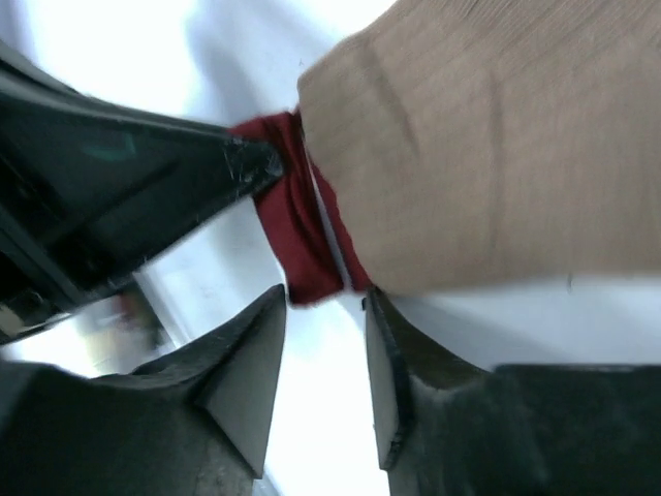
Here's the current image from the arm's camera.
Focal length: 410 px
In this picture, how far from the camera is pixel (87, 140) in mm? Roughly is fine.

129 mm

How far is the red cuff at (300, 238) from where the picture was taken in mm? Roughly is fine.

147 mm

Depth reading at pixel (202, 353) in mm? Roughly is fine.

85 mm

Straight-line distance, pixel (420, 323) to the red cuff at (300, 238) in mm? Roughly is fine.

52 mm

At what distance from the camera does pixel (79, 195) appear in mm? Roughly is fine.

134 mm

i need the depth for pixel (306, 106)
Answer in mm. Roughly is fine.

142 mm

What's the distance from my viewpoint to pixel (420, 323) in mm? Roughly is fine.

140 mm

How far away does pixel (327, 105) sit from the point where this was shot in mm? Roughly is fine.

136 mm

